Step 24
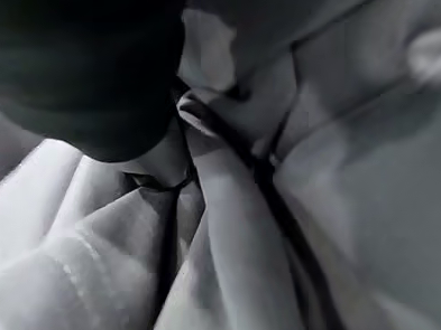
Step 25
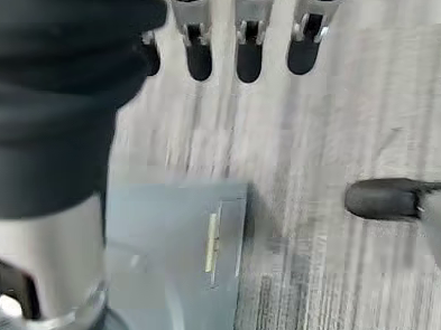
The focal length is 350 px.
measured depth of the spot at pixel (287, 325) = 62.4 centimeters
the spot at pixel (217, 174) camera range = 67.4 centimeters
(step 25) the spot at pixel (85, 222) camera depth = 6.7 centimeters
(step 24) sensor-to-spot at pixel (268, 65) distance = 8.8 centimeters
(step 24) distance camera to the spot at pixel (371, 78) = 8.3 centimeters
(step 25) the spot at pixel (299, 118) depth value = 59.8 centimeters
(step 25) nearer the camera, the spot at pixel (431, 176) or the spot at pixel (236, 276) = the spot at pixel (431, 176)
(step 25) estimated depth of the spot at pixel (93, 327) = 8.0 centimeters
